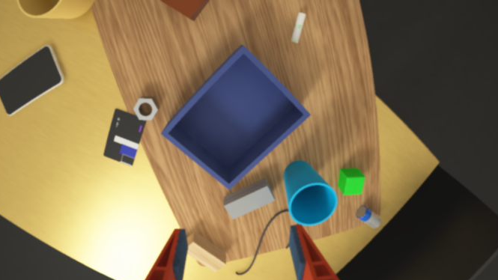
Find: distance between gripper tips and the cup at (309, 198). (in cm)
32.2
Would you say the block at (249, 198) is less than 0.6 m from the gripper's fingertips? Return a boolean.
true
